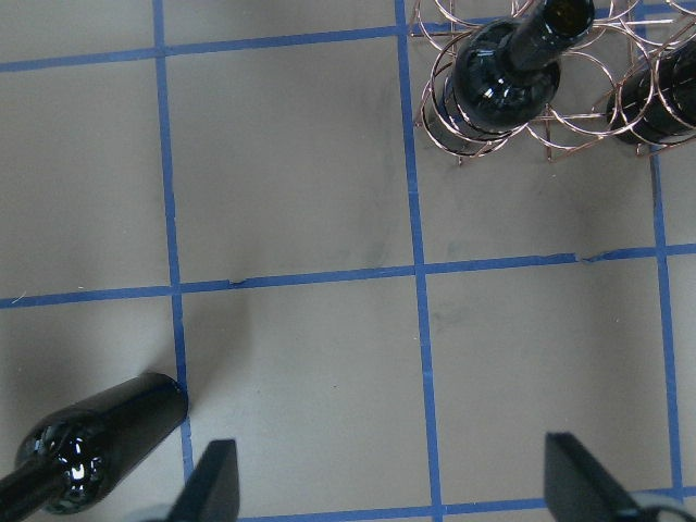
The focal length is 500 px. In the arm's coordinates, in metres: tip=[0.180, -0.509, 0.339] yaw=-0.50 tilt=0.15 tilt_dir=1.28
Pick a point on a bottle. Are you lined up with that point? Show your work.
Bottle: pixel (85, 446)
Where the gripper would land: (375, 338)
Gap right in the picture: about -0.201 m
Gap up in the picture: about -0.055 m
Picture right, in the arm's axes = (cos(yaw), sin(yaw)) = (cos(-0.50), sin(-0.50)) = (0.878, -0.479)
Picture up, in the arm's axes = (-sin(yaw), cos(yaw)) = (0.479, 0.878)
Move = gap right * picture right + gap up * picture up = -0.201 * (0.878, -0.479) + (-0.055) * (0.479, 0.878) = (-0.203, 0.048) m
New position = tip + move = (0.180, -0.509) + (-0.203, 0.048) = (-0.023, -0.461) m
Length of the move = sqrt((-0.203)^2 + 0.048^2) = 0.209 m
Lined up (within 0.02 m)? 0.209 >= 0.02, so no
